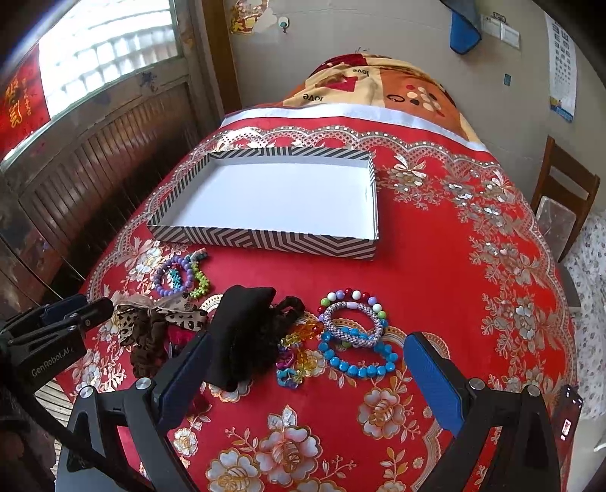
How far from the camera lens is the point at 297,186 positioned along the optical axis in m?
0.37

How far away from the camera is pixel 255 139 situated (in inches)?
18.46

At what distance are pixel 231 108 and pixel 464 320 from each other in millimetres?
984

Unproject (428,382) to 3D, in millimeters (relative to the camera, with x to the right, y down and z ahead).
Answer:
(53, 48, 81)

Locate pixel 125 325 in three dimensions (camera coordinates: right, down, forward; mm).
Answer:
(-236, 75, 233)

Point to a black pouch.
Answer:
(242,326)

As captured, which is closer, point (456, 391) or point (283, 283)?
point (456, 391)

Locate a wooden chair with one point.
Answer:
[571, 193]

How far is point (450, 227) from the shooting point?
29.9 centimetres

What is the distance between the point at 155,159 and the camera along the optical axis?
20.64 inches

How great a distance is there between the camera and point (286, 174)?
393mm

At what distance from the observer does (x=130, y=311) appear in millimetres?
234

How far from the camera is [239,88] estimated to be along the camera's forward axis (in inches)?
27.84

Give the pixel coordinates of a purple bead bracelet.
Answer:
(171, 274)

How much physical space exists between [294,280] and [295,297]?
0.88 inches

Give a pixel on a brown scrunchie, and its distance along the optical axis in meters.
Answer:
(146,343), 0.206 meters

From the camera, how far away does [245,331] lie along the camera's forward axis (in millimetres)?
198

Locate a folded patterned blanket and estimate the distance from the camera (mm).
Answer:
(379,87), 487 mm

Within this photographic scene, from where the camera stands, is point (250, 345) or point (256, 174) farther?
point (256, 174)

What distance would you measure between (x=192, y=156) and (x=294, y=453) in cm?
61.7

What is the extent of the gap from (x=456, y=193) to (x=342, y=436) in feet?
1.38

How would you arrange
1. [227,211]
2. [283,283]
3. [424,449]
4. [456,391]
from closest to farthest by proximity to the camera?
[456,391]
[424,449]
[283,283]
[227,211]
